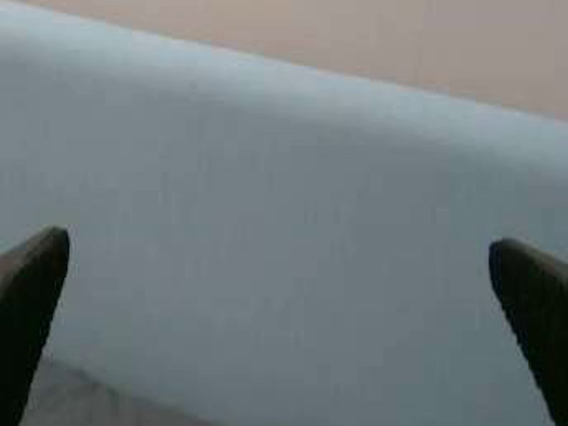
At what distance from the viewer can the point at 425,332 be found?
22.96 inches

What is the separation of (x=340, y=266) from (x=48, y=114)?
0.362 m

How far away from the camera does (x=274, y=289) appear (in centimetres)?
60.8

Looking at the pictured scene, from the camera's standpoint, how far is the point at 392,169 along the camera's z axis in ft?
1.815

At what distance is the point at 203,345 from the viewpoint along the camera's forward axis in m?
0.644

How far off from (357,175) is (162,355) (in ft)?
0.970

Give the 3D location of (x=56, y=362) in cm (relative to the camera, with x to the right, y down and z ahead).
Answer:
(-29.8, 14.6, 67.2)

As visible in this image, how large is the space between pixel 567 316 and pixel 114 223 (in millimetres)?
588

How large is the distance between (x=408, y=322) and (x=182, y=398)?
0.289 metres

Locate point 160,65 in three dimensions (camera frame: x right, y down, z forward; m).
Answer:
(-0.137, -0.122, 0.591)

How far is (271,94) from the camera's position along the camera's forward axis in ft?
1.875

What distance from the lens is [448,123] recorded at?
54.9 centimetres

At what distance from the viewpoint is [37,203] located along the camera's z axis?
64.6 centimetres

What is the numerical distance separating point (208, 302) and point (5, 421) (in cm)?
54.1

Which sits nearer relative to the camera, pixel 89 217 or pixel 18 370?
pixel 18 370

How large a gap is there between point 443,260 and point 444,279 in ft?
0.054

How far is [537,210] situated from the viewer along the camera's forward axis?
1.752 ft

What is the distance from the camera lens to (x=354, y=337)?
23.68 inches

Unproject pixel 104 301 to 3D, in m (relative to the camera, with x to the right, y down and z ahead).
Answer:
(-0.227, 0.084, 0.659)
